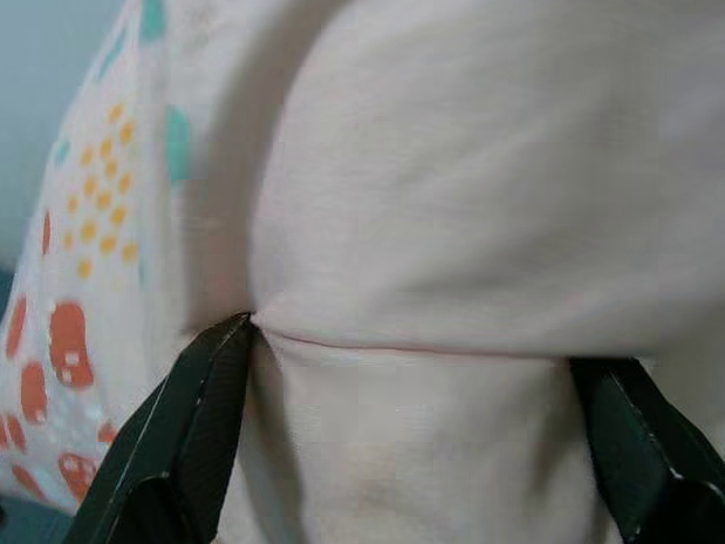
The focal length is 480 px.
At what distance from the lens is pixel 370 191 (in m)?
0.080

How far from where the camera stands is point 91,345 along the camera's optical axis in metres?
0.145

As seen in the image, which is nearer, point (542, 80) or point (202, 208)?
point (542, 80)

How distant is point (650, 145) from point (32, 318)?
0.670 feet

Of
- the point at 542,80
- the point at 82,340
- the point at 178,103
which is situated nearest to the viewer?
the point at 542,80

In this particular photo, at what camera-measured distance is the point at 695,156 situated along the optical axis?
0.233ft

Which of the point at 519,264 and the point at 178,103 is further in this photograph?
the point at 178,103

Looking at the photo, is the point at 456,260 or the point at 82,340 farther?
the point at 82,340

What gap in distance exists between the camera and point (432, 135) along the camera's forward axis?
0.074 metres

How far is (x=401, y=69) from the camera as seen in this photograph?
75mm

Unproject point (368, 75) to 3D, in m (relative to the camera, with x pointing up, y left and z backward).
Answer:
(0.032, -0.001, -0.078)

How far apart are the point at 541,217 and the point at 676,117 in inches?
0.98

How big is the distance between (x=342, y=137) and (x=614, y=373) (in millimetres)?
60

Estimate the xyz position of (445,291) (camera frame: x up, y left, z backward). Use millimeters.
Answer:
(-3, -13, -76)

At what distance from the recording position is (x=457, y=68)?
0.071m

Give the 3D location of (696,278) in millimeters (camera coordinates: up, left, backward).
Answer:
(-1, -52, -74)

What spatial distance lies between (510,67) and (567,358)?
4.8 centimetres

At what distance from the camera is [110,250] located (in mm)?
140

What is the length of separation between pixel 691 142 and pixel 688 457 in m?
0.046

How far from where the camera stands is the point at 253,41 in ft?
0.279

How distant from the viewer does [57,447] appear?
0.180 meters

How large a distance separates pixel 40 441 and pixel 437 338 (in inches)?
7.47

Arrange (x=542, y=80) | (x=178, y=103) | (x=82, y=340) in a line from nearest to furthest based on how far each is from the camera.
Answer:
(x=542, y=80), (x=178, y=103), (x=82, y=340)
